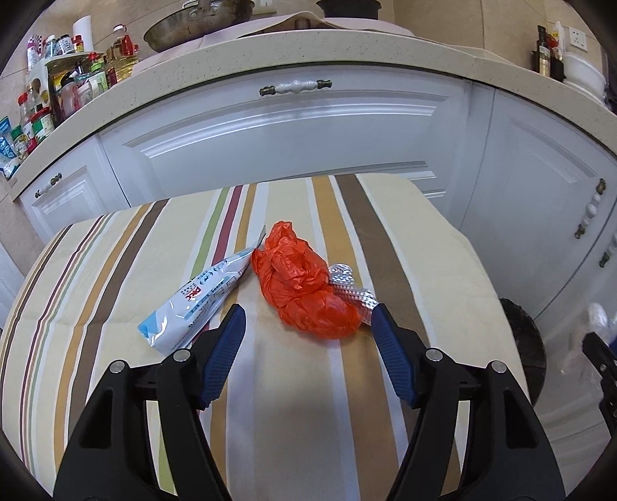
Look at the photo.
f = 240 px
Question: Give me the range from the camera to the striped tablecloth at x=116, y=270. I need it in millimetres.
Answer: 219

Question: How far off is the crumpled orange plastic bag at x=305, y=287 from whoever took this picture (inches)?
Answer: 5.3

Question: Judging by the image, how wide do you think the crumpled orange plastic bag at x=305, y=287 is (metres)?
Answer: 0.044

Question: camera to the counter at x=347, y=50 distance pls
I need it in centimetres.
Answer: 28.5

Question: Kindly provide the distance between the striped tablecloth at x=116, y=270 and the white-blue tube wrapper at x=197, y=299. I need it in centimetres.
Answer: 16.9

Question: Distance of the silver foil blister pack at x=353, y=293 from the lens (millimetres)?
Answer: 140

